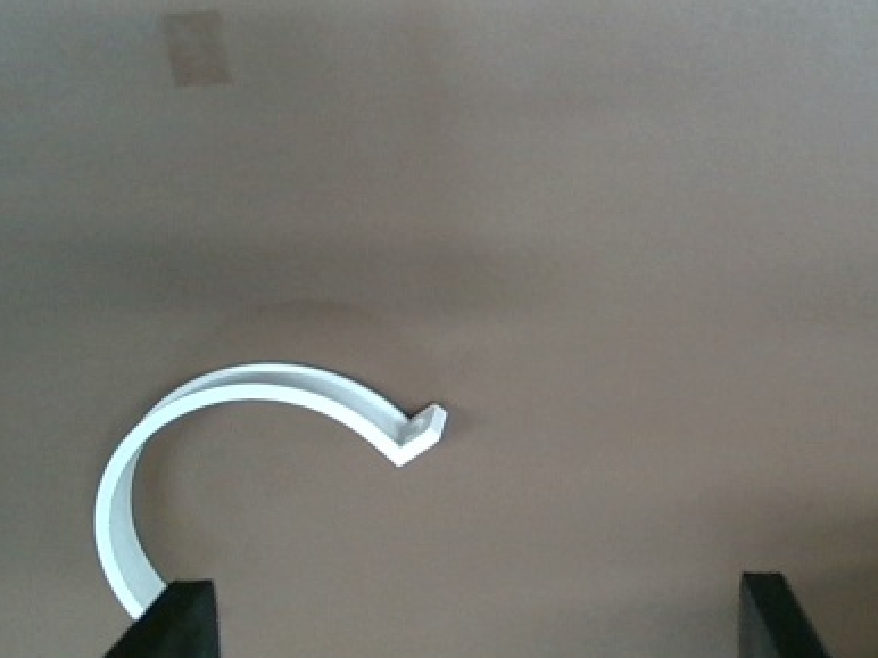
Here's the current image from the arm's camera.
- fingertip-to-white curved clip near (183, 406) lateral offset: left 150 millimetres
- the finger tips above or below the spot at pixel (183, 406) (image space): below
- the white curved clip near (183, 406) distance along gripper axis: 228 millimetres
